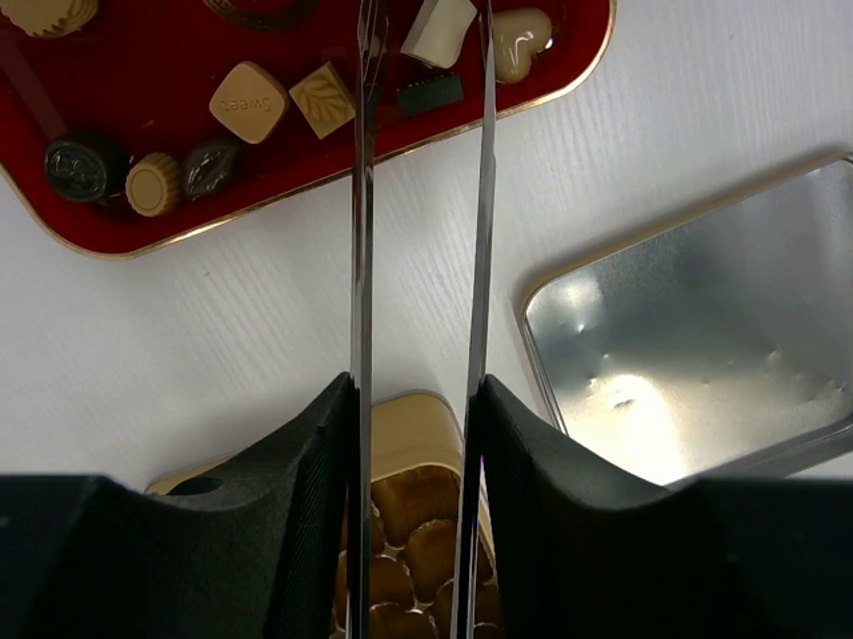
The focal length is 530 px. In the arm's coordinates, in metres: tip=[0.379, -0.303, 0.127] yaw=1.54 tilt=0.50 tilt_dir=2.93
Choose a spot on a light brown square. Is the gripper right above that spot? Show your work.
Light brown square: at (249, 100)
Where the gripper would land: (395, 275)
Offset right in the picture ≈ -0.056 m
Offset up in the picture ≈ 0.077 m
Picture right, in the arm's axes = (cos(yaw), sin(yaw)) = (cos(1.54), sin(1.54)) = (0.031, 1.000)
Picture up, in the arm's axes = (-sin(yaw), cos(yaw)) = (-1.000, 0.031)
Move = offset right × picture right + offset up × picture up = -0.056 × (0.031, 1.000) + 0.077 × (-1.000, 0.031) = (-0.079, -0.054) m
New position = tip + move = (0.379, -0.303) + (-0.079, -0.054) = (0.300, -0.357) m
Distance to move = √((-0.079)² + (-0.054)²) = 0.096 m
Lined up (within 0.02 m)? 0.096 ≥ 0.02, so no
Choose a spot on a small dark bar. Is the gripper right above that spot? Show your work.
Small dark bar: at (429, 91)
Where the gripper would land: (395, 275)
Offset right in the picture ≈ 0.015 m
Offset up in the picture ≈ 0.080 m
Picture right, in the arm's axes = (cos(yaw), sin(yaw)) = (cos(1.54), sin(1.54)) = (0.031, 1.000)
Picture up, in the arm's axes = (-sin(yaw), cos(yaw)) = (-1.000, 0.031)
Move = offset right × picture right + offset up × picture up = 0.015 × (0.031, 1.000) + 0.080 × (-1.000, 0.031) = (-0.080, 0.017) m
New position = tip + move = (0.379, -0.303) + (-0.080, 0.017) = (0.299, -0.286) m
Distance to move = √((-0.080)² + 0.017²) = 0.082 m
Lined up (within 0.02 m)? 0.082 ≥ 0.02, so no
